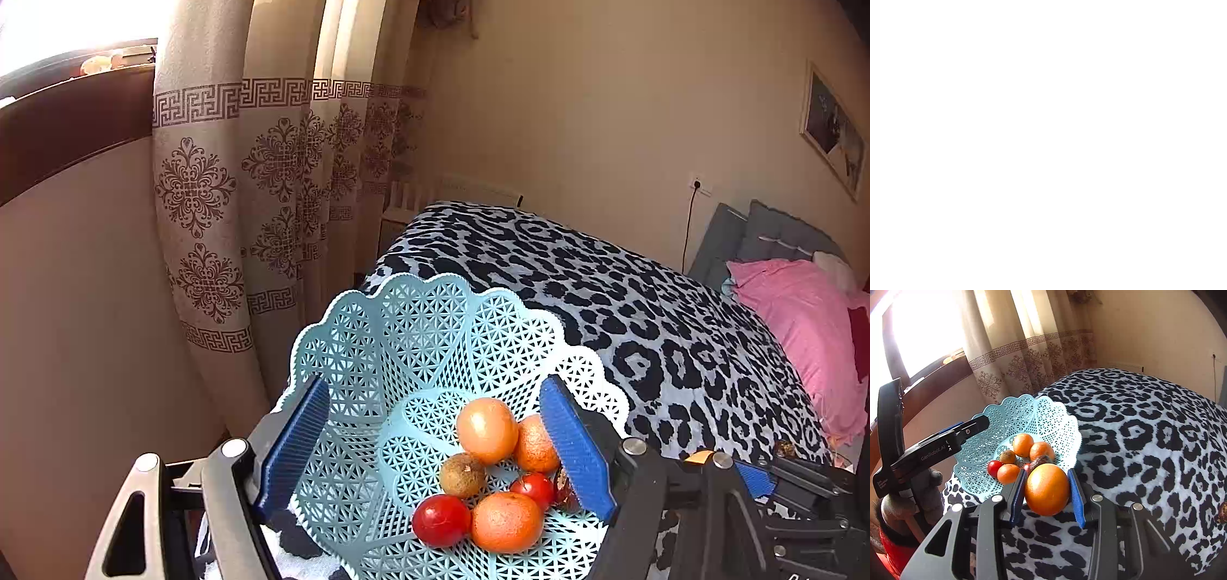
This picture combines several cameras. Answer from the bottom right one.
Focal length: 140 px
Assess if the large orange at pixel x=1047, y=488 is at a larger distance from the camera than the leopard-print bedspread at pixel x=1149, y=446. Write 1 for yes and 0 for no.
0

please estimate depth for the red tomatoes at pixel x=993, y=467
Approx. 8.3 inches

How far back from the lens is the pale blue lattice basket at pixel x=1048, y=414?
Approx. 10.4 inches

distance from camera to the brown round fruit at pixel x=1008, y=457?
Approx. 8.6 inches

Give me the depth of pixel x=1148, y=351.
Approx. 36.9 inches

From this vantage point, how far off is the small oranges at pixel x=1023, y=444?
Approx. 8.8 inches

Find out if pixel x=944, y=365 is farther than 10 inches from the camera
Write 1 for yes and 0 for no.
1

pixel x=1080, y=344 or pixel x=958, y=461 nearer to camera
Pixel x=958, y=461

